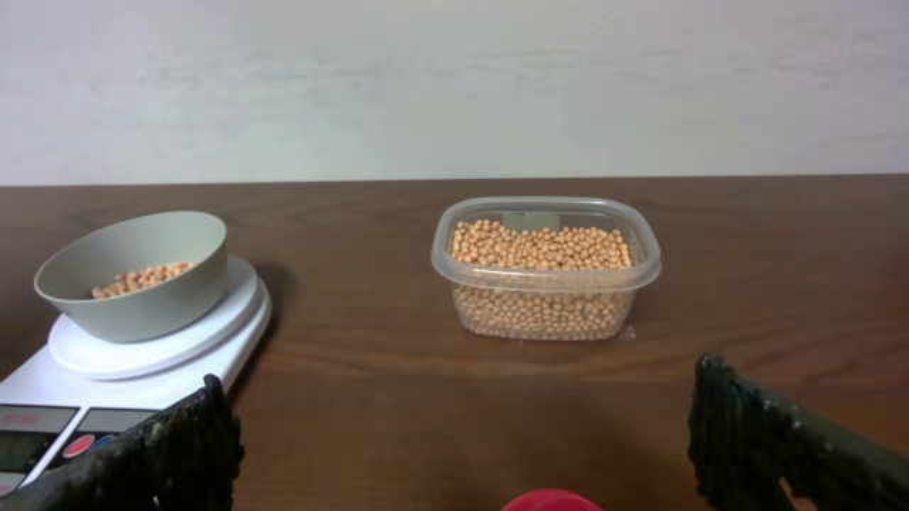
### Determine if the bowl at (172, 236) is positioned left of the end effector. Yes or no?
Yes.

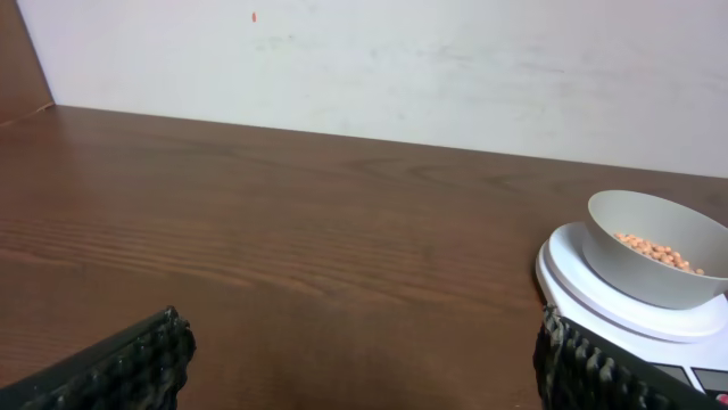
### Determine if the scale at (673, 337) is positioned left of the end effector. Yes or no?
No.

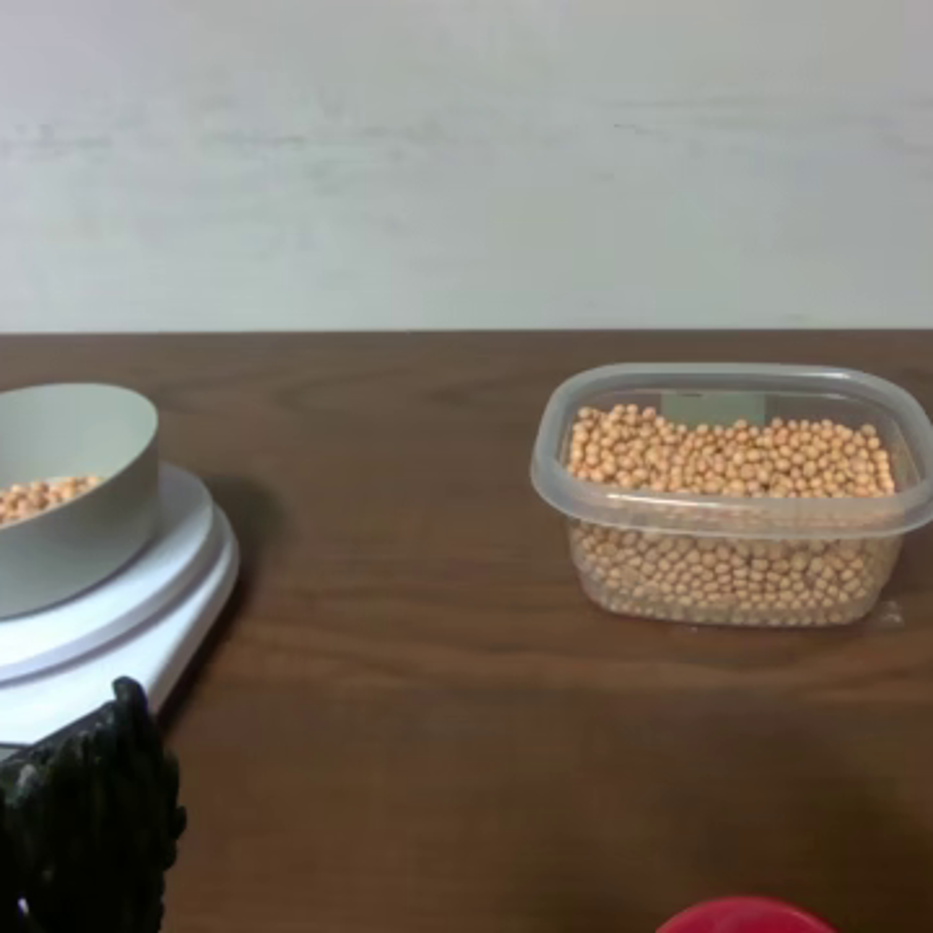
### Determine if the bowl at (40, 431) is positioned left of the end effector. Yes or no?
Yes.

